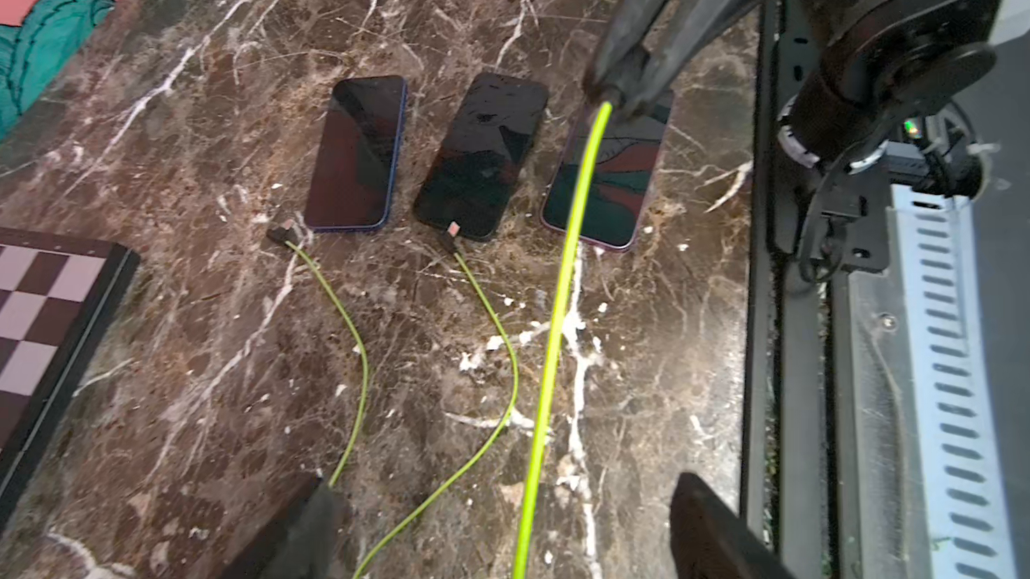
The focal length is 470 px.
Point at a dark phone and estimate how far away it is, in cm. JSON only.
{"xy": [467, 191], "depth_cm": 37.6}
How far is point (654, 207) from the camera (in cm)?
35.6
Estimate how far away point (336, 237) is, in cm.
37.9
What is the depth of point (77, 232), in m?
0.413
